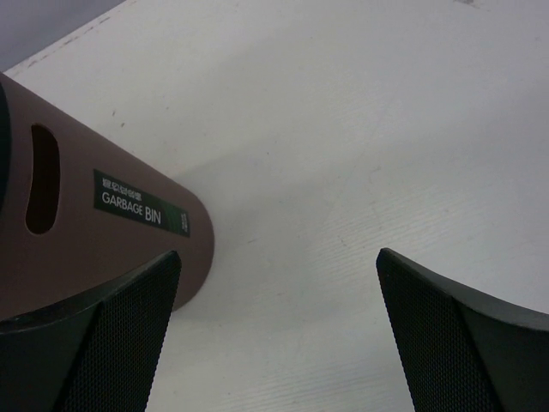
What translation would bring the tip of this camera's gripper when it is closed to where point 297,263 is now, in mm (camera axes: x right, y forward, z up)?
(17, 194, -35)

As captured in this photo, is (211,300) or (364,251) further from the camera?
(211,300)

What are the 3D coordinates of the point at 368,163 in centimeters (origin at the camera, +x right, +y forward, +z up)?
(8.9, 34.4, 4.9)

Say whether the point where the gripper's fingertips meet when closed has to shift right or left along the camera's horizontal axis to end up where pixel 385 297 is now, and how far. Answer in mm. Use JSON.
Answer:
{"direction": "right", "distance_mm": 45}

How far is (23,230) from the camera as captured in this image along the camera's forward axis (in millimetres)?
158

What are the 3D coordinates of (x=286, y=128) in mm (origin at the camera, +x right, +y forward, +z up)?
(6, 379, 93)

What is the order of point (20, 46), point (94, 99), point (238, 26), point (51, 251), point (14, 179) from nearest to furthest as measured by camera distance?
point (14, 179) → point (51, 251) → point (238, 26) → point (94, 99) → point (20, 46)

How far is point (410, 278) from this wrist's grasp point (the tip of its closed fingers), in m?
0.059

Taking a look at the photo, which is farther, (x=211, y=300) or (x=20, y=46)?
(x=20, y=46)

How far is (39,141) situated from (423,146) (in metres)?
0.310

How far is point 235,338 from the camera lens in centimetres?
34.7

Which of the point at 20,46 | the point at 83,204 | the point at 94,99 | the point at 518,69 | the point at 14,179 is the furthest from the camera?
the point at 20,46

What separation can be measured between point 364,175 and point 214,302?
8.13 inches

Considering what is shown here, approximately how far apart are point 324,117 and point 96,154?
0.234 metres

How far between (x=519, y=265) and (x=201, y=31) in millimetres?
454

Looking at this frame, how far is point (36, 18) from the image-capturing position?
1.727ft

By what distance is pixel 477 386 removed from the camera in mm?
73

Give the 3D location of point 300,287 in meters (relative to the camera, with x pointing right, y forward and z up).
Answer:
(0.019, 0.338, -0.076)

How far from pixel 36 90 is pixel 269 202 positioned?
44.3 cm

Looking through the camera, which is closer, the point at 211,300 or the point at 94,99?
the point at 211,300

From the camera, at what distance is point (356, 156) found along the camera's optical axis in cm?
34.9

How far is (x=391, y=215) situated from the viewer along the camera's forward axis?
0.326 m

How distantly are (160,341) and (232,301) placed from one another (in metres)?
0.234

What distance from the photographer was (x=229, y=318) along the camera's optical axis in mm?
353

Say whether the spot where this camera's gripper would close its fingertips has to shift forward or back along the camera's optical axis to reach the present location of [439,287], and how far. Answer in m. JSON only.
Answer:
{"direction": "back", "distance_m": 0.053}

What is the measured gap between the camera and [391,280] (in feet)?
0.426

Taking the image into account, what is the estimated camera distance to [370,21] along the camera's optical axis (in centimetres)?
37.7
